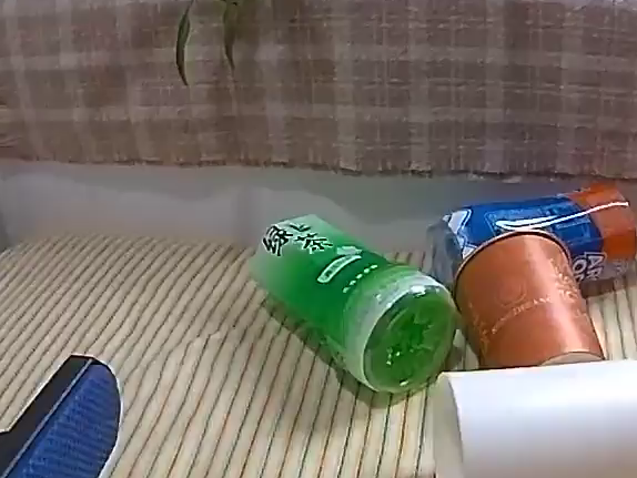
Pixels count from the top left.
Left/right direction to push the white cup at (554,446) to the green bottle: left.
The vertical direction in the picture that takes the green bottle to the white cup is down.
